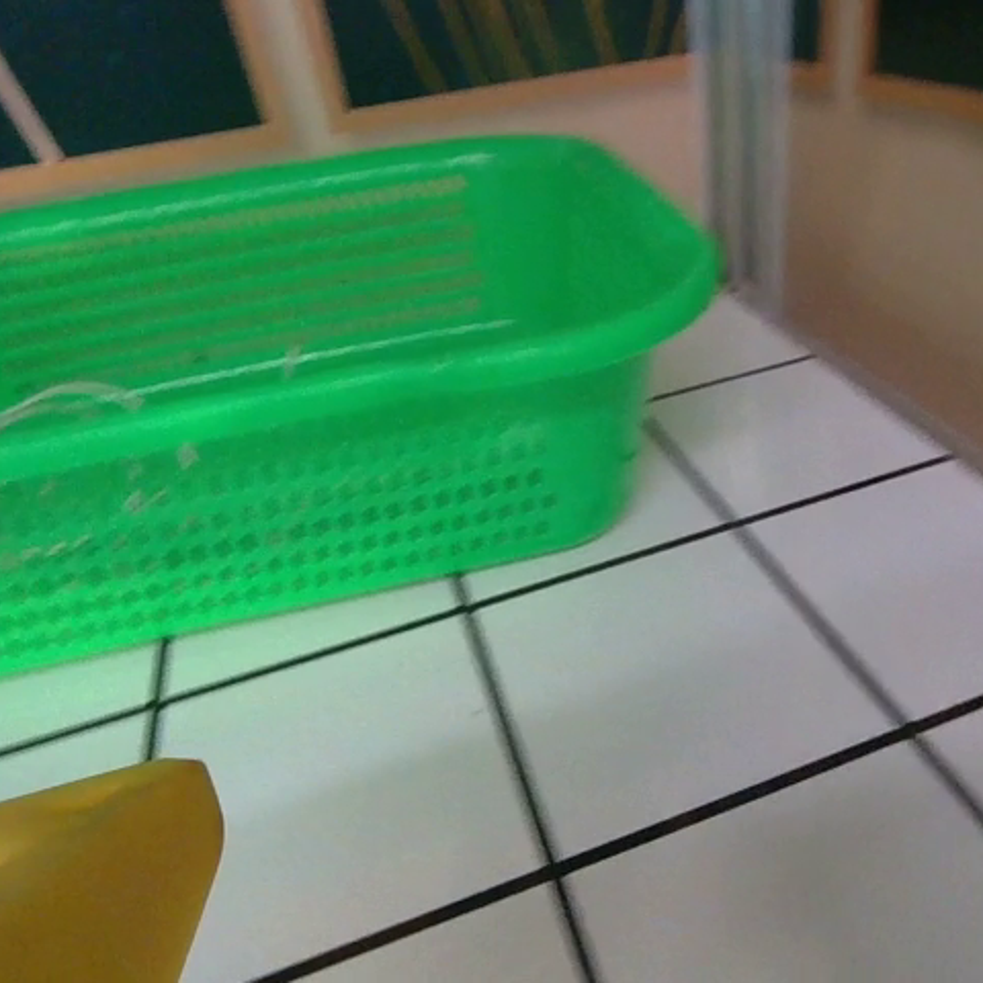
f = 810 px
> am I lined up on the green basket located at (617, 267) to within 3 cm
Yes.
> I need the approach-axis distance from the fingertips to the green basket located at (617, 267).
261 mm forward.
